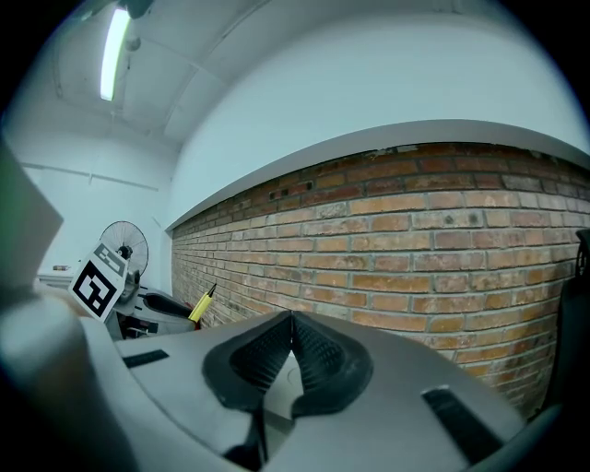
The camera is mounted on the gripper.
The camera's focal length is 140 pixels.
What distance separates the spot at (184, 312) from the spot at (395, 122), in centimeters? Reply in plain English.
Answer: The distance separating the spot at (184, 312) and the spot at (395, 122) is roughly 60.5 cm.
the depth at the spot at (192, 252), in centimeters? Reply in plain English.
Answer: In this image, the depth of the spot at (192, 252) is roughly 113.8 cm.
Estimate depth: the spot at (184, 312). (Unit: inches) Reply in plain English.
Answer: The spot at (184, 312) appears at a camera distance of 7.6 in.
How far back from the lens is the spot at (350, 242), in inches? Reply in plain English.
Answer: The z-distance from the camera to the spot at (350, 242) is 16.3 in.
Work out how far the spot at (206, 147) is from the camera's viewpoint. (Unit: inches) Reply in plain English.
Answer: Along the camera's viewing axis, the spot at (206, 147) is 34.7 in out.
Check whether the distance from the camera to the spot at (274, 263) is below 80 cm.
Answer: yes
